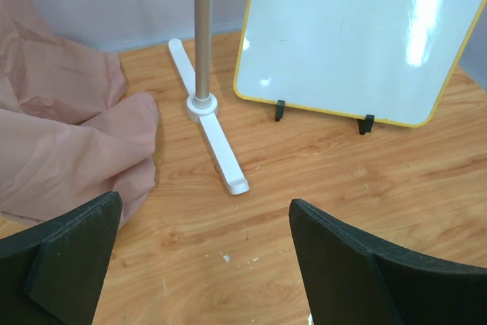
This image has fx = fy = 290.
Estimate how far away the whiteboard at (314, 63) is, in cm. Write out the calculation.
Physical span ≈ 35.0 cm
Opposite edges: (237, 63), (455, 63)
Apparent span = 455 - 237 = 218 px
Depth = focal length · physical span / apparent span = 290 · 35.0 / 218 = 46.6 cm
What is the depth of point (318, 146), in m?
0.517
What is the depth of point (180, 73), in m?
0.576
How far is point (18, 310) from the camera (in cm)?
7.0
